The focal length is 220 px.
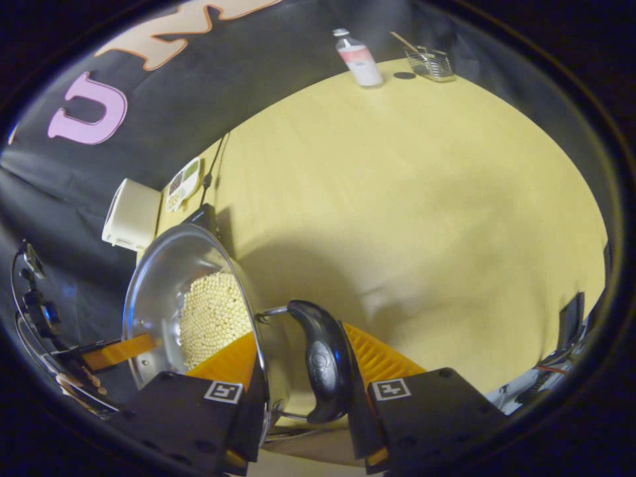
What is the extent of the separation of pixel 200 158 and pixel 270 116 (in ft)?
0.861

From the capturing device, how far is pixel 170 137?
430 mm

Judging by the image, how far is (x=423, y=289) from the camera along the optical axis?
217mm

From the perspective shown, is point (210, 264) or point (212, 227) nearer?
point (210, 264)

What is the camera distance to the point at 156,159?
0.469 m

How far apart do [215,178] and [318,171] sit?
291 mm

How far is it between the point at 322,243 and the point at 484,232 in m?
0.218

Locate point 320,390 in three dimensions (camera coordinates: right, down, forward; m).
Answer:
(0.003, 0.090, 0.084)

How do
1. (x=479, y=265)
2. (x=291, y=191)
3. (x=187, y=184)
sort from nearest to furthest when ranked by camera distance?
(x=479, y=265), (x=291, y=191), (x=187, y=184)

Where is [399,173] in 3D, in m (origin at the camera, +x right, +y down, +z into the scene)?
(0.118, -0.105, 0.275)

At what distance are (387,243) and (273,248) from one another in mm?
171

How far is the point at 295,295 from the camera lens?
0.925 ft

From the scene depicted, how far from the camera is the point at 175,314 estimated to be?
0.780 ft

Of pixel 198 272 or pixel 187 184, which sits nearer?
pixel 198 272

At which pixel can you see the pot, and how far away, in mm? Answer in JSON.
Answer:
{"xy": [162, 278], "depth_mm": 233}

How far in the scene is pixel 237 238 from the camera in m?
0.367

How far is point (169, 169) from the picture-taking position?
53.1 centimetres

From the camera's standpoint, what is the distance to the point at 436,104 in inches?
11.03
